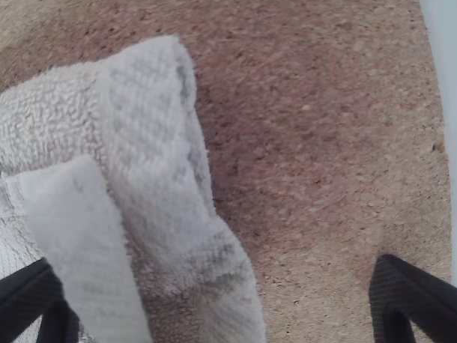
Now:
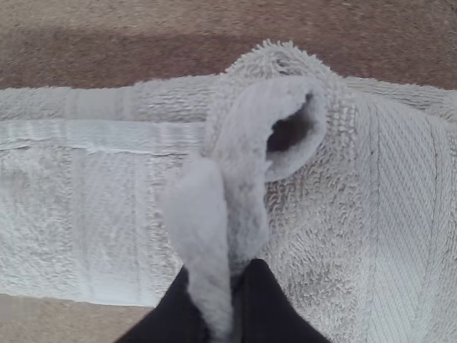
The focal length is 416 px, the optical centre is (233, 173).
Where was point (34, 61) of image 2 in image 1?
out of view
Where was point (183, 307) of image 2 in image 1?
on the gripper
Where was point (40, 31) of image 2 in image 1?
out of view
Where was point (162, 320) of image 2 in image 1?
on the gripper
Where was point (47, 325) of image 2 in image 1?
out of view
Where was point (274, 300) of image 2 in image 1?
on the gripper
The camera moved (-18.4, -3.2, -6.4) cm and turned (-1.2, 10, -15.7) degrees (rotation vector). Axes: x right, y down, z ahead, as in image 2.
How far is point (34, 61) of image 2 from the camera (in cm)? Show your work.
Same point in image 1: out of view, so can't triangulate
Depth ~ 14.7 cm
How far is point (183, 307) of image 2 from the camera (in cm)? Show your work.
Same point in image 1: it moves with the camera, so can't triangulate
Depth ~ 6.4 cm
